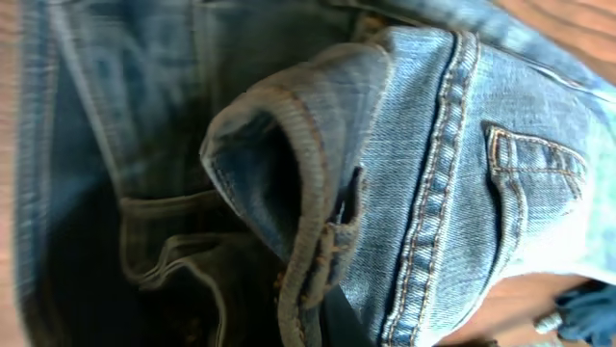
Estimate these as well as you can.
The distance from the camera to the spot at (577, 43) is 0.17 meters.
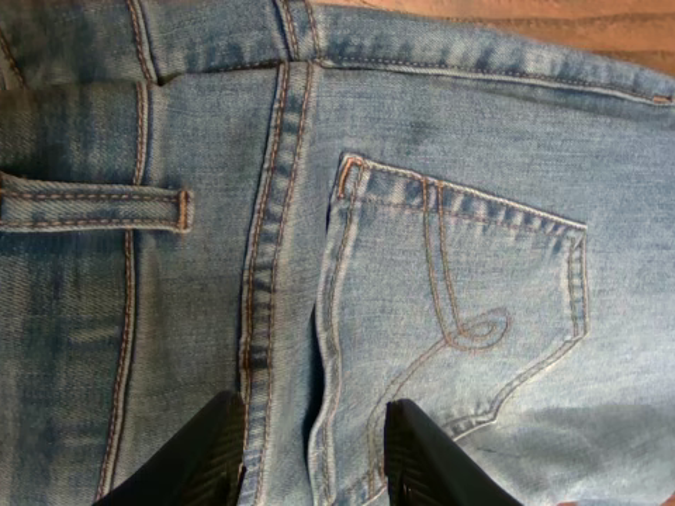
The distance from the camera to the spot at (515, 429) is 0.25 meters.
